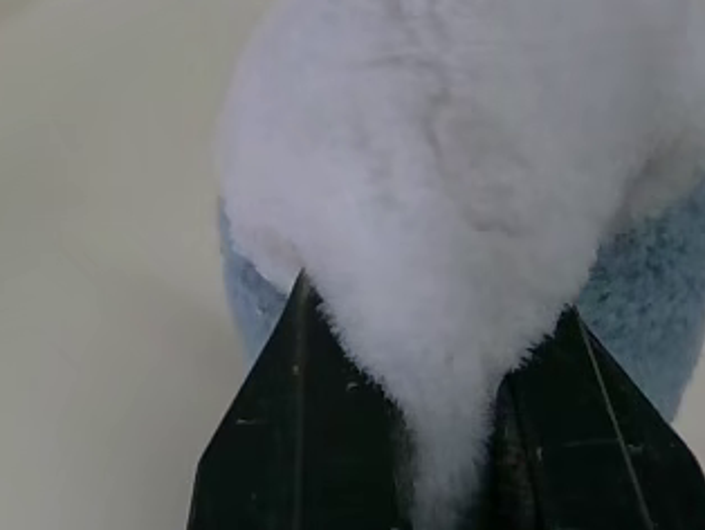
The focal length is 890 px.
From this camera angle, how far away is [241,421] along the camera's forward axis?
6.2 centimetres

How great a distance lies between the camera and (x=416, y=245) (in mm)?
65

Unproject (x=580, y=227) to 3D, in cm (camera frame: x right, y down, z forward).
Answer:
(1.8, -0.3, 6.9)

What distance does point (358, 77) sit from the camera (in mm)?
72

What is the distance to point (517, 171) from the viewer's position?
0.067 metres

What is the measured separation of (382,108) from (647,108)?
0.027 metres

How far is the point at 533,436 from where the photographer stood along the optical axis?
6.2cm

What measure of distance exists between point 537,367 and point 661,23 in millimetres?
40

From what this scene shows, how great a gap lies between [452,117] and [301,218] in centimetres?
1.4

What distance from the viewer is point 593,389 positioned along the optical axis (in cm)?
6.5

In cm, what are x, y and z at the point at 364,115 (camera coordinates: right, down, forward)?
(0.1, -1.2, 7.0)

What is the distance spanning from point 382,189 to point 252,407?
18 mm

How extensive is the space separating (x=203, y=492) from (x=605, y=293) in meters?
0.045

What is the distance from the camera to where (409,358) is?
64mm

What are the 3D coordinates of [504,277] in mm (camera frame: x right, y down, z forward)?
(11, 1, 65)

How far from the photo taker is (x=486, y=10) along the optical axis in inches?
2.93

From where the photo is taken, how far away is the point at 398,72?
0.071 metres
